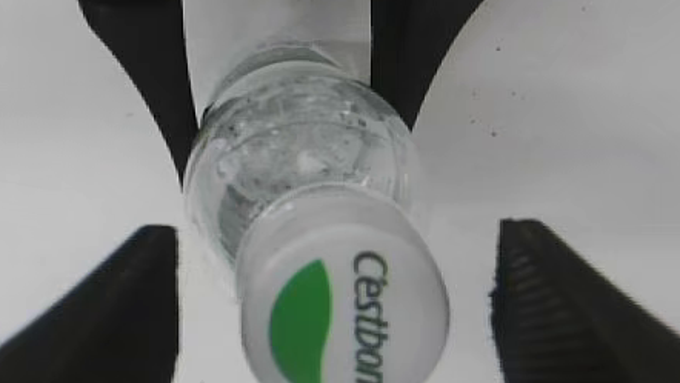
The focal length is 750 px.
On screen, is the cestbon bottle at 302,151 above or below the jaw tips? above
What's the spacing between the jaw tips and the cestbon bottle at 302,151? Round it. 0.04 m
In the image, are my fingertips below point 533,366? no
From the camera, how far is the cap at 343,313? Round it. 0.11 m
